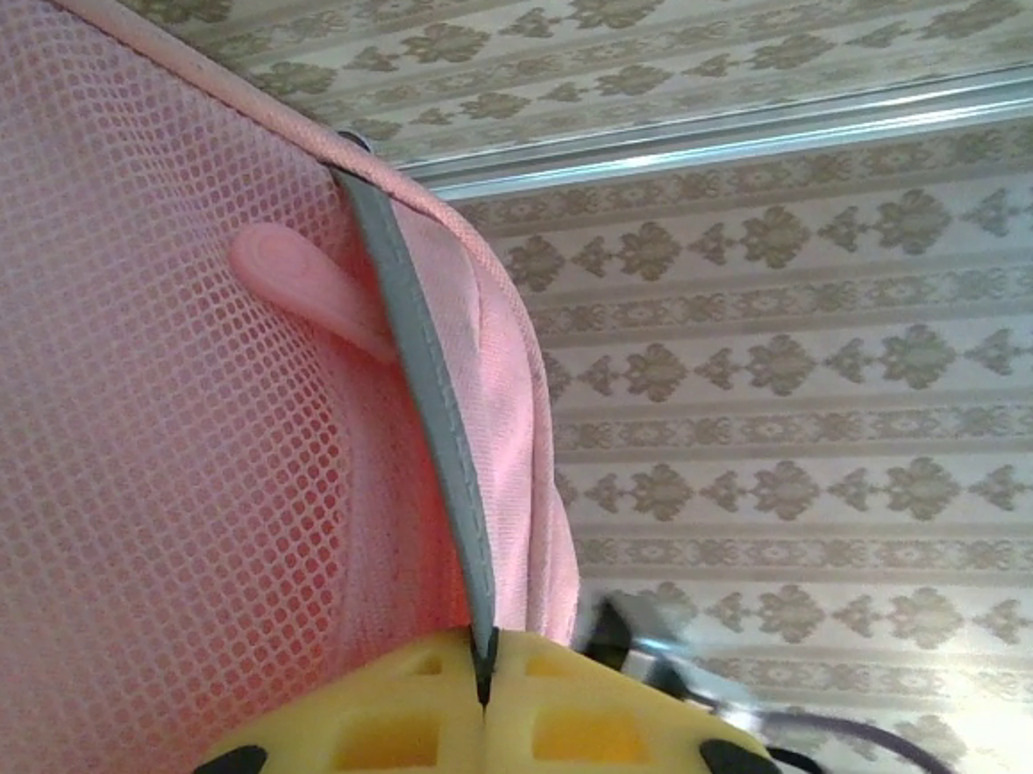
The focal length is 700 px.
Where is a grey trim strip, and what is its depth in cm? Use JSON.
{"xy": [1000, 95], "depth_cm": 67.9}
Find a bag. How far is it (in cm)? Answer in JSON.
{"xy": [171, 518], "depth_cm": 10.1}
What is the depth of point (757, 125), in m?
0.738
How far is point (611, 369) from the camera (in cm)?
82.8
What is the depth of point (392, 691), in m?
0.074
